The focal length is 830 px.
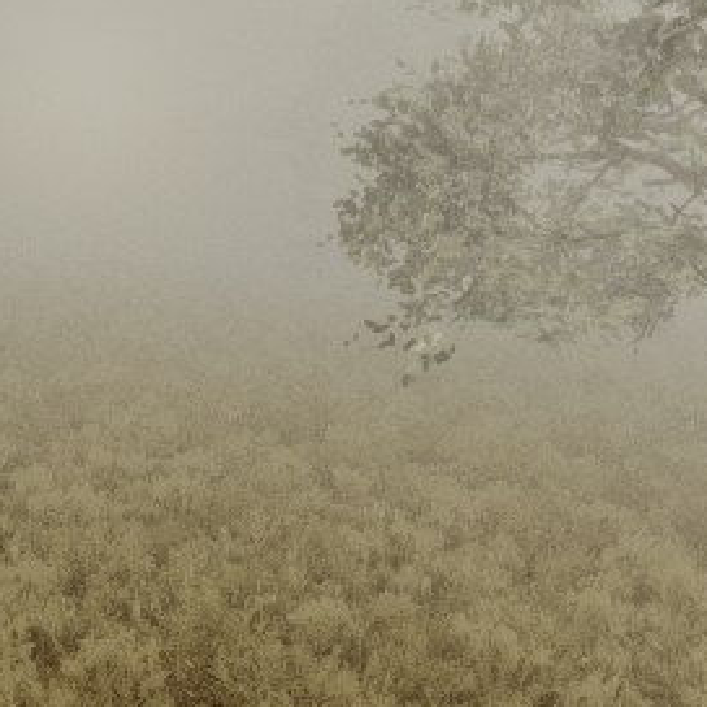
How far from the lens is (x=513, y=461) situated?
1204 cm

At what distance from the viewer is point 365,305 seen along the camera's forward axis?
34600mm

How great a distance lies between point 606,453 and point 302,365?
6141mm

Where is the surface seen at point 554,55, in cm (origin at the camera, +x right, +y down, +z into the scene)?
(329, -509, 1481)

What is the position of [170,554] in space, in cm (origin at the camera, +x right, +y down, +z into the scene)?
(-171, 184, 752)

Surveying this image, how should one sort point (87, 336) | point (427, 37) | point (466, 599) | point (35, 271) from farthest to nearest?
point (427, 37), point (35, 271), point (87, 336), point (466, 599)

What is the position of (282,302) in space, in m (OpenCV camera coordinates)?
(-3.15, -2.12, 34.35)

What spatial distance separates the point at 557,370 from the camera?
23.2 m

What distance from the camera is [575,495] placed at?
11300 mm

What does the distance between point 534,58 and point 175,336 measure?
1077cm

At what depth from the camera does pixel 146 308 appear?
2677cm

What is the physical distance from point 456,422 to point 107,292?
2181 centimetres

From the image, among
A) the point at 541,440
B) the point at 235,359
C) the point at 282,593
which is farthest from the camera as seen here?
the point at 235,359

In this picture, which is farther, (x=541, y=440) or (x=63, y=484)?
(x=541, y=440)

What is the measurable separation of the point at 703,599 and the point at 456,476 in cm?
332

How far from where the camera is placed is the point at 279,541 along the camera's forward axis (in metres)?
8.68

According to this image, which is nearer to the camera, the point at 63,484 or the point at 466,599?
the point at 466,599

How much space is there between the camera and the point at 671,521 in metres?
10.8

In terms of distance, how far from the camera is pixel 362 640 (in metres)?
6.79

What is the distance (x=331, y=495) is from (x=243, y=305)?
21.4 meters

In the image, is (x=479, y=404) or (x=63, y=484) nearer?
(x=63, y=484)

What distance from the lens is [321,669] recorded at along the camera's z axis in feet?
19.7
